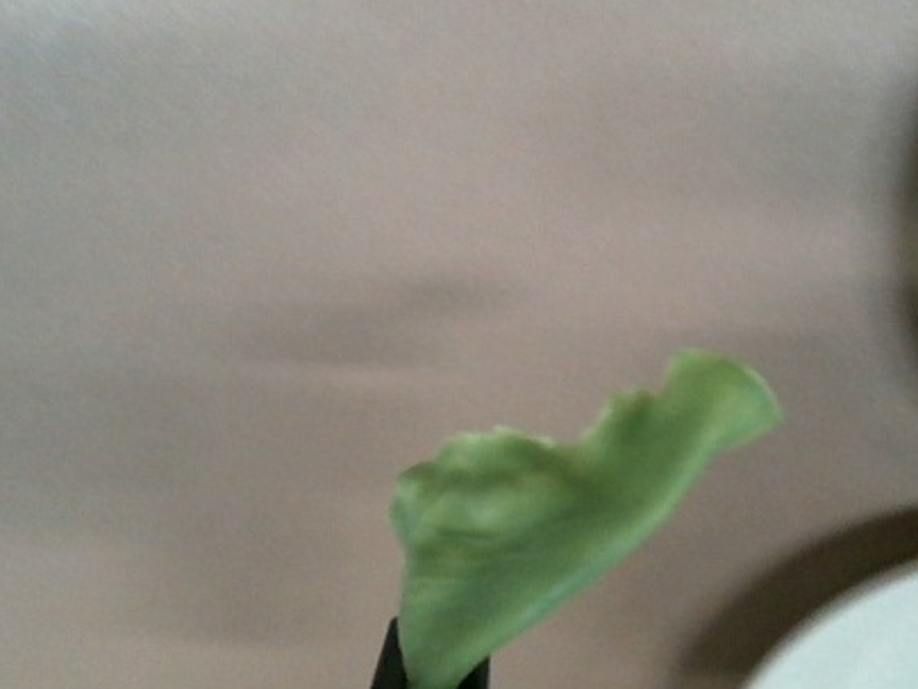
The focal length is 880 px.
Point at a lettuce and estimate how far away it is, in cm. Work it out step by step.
Pixel: (544, 526)
Edges: (401, 609), (711, 352)
Size in the image = √((711 − 401)² + (609 − 352)²) = 403 px
Physical size ≈ 6.7 cm
Depth = focal length × physical size / size in the image = 880 × 6.7 / 403 = 14.6 cm
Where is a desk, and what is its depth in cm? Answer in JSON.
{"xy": [214, 151], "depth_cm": 23.1}
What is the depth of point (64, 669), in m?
0.293
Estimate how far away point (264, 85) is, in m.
0.225
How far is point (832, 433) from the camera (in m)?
0.251
